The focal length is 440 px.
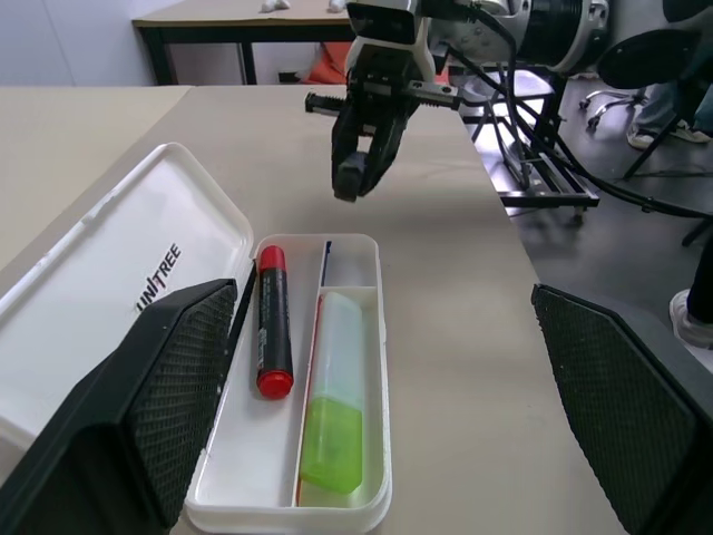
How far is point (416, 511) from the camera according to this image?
0.18 metres

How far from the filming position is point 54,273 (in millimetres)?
170

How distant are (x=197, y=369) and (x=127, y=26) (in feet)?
3.96

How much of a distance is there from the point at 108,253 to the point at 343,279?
14.0 cm

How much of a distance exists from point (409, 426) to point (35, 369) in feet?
0.51

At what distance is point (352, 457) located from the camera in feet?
0.59

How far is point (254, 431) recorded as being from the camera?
0.21 meters

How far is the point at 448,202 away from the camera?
0.38 meters

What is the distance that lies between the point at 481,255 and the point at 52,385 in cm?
25.9

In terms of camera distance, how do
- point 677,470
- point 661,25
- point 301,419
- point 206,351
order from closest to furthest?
point 677,470 → point 206,351 → point 301,419 → point 661,25

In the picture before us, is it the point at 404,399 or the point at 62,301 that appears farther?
the point at 404,399

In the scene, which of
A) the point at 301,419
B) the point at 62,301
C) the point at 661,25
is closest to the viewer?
the point at 62,301

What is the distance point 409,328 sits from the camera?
0.26 meters

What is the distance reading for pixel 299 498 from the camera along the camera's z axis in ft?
0.59

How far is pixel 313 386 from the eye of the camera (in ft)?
0.68

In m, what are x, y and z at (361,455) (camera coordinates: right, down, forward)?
(0.002, 0.078, 0.187)

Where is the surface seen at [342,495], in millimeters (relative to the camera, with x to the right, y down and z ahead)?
(-5, 91, 177)

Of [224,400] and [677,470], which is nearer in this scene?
[677,470]

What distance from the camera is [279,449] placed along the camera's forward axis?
0.656ft

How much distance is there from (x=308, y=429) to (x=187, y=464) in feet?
0.39

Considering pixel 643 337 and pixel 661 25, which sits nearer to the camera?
pixel 643 337

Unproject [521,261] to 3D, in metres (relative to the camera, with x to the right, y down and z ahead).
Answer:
(0.117, -0.007, 0.310)

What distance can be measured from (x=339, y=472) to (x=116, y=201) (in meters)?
0.16
